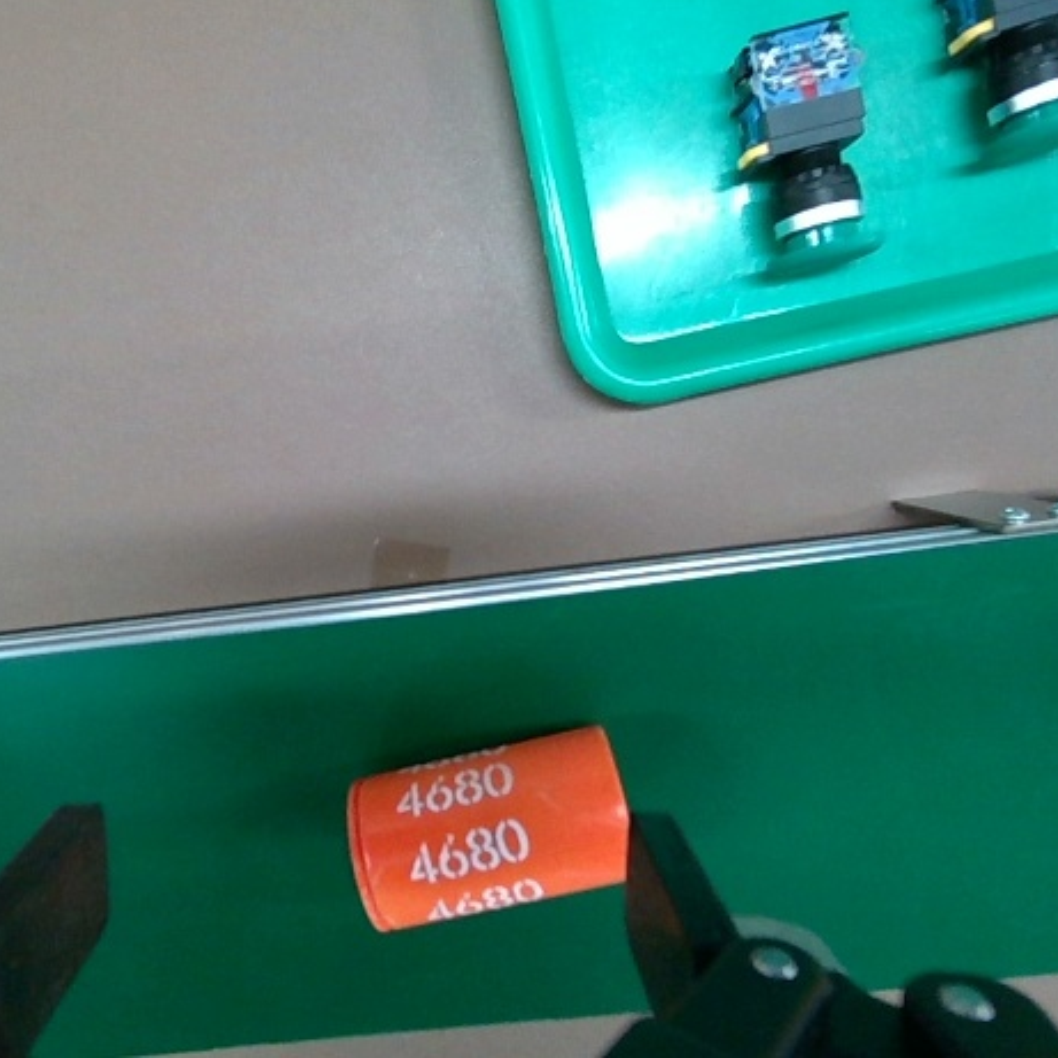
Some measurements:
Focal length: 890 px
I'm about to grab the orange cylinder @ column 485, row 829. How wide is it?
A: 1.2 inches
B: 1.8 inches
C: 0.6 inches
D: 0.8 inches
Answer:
B
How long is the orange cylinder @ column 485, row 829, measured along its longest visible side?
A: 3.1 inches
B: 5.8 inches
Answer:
A
